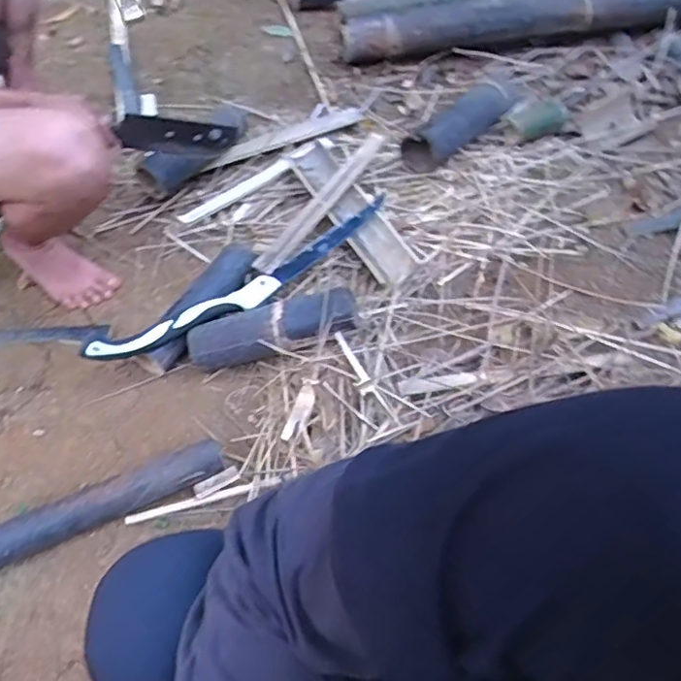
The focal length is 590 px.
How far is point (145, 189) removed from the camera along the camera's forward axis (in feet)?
3.936

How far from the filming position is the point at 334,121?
53.02 inches

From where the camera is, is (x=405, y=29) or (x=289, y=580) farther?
(x=405, y=29)

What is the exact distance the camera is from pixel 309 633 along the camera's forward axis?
30.8 centimetres

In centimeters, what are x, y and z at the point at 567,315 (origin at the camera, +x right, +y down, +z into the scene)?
(39.0, -4.3, 102.9)

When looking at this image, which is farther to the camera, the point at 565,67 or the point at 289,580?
the point at 565,67

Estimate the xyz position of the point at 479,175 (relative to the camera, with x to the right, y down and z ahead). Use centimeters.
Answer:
(28.5, -34.0, 122.4)

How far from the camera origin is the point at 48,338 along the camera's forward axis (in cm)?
101.5

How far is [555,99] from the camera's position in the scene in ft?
4.593

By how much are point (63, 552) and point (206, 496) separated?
20.7cm

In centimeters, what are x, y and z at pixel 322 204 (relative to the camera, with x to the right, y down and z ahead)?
(-3.5, -25.7, 111.1)

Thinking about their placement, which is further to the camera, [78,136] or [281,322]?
[281,322]

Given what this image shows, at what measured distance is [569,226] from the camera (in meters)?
1.146

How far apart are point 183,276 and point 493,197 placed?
62.9 cm

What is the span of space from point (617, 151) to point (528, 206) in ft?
0.947

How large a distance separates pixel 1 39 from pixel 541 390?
1124mm

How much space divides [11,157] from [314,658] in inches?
27.39

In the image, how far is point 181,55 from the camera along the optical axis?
4.907 ft

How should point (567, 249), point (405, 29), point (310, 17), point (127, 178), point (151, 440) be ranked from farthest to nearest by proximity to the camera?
point (310, 17)
point (405, 29)
point (127, 178)
point (567, 249)
point (151, 440)

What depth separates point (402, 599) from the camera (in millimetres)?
253

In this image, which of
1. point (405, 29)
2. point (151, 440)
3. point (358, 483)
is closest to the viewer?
point (358, 483)

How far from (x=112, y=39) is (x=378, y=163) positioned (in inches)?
34.39

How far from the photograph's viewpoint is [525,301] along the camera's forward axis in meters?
1.030
